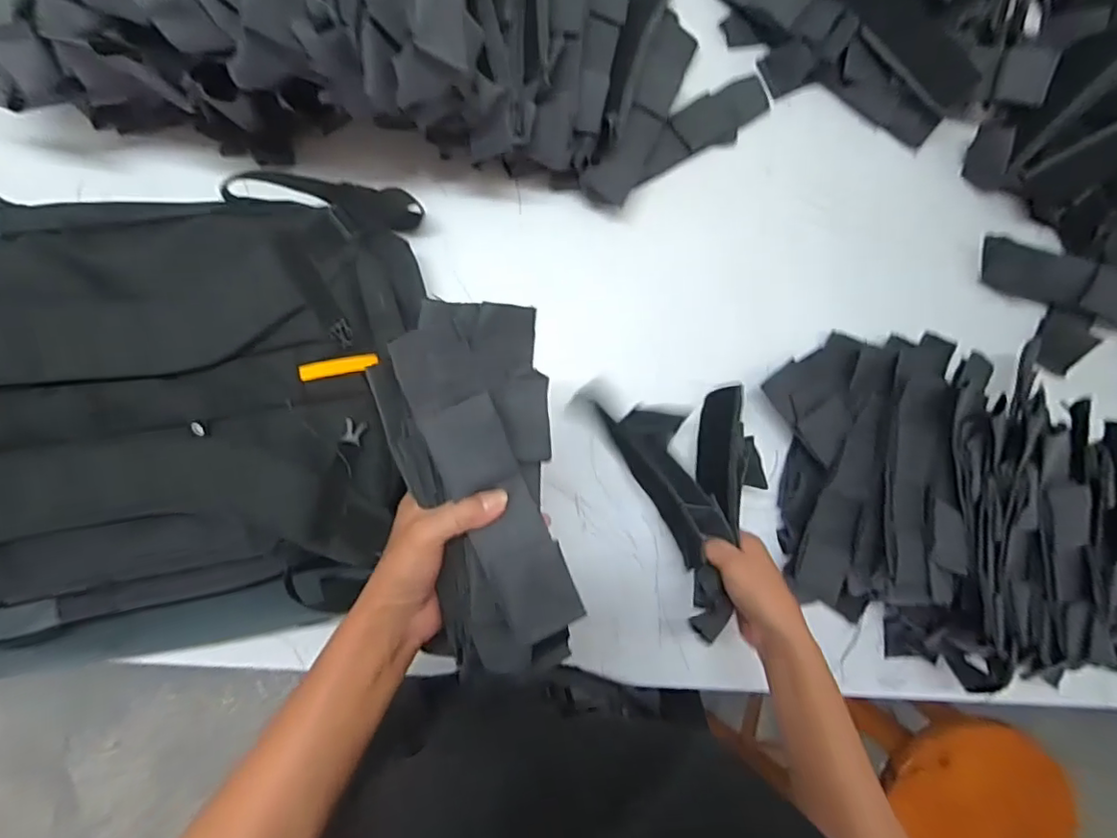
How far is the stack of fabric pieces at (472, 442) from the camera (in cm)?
36.2
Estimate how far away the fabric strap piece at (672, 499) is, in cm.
53.4
